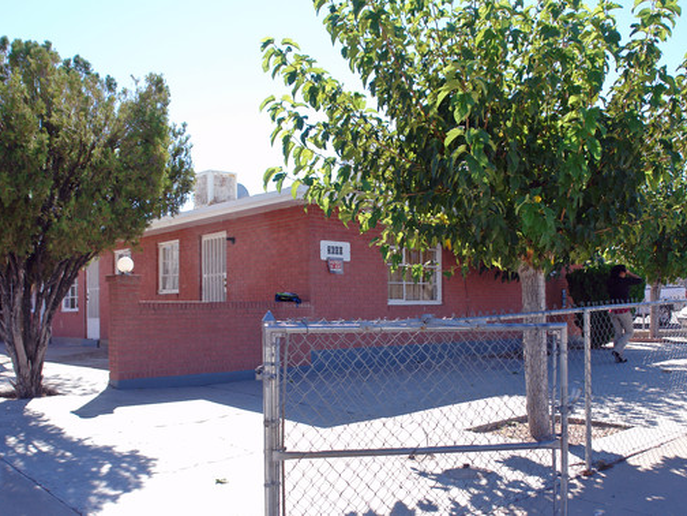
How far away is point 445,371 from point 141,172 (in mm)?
5923

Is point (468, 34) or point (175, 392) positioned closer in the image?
point (468, 34)

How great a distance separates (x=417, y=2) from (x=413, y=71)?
2.01ft

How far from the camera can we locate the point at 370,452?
10.6 feet

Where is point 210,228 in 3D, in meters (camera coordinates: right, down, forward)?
(-2.97, -0.65, 14.39)

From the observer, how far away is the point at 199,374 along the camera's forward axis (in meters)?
10.3

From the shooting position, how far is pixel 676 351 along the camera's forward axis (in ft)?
35.6

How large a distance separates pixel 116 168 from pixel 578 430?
6664 mm

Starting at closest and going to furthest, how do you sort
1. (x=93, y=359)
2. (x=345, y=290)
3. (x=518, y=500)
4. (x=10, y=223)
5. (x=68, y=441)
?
(x=518, y=500)
(x=68, y=441)
(x=10, y=223)
(x=345, y=290)
(x=93, y=359)

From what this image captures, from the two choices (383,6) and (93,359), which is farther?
(93,359)

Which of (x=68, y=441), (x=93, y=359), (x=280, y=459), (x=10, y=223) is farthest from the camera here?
(x=93, y=359)

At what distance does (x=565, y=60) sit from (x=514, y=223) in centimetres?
136

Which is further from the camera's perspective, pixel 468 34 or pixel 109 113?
pixel 109 113

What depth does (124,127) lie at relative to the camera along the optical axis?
356 inches

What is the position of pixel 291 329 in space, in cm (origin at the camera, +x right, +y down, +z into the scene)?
(-25, 33, 301)

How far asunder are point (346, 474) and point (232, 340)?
5.80 metres

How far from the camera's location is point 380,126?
589 cm

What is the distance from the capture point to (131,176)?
890cm

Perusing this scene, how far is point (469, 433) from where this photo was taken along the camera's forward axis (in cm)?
673

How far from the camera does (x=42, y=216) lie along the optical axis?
28.1 feet

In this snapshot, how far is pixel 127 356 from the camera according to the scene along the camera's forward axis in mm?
9692

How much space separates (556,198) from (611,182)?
0.50 metres

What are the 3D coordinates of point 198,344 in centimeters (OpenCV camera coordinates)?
(-234, 140, 1040)
